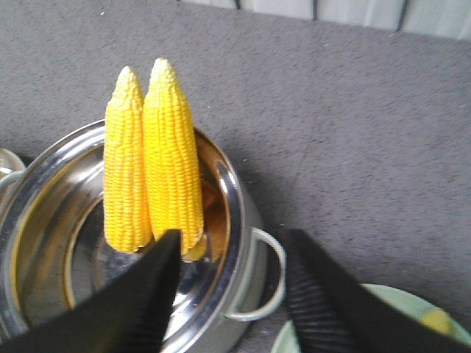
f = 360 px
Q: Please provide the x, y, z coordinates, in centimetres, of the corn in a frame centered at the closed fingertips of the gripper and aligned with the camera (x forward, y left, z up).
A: [23.3, 10.3, -3.4]
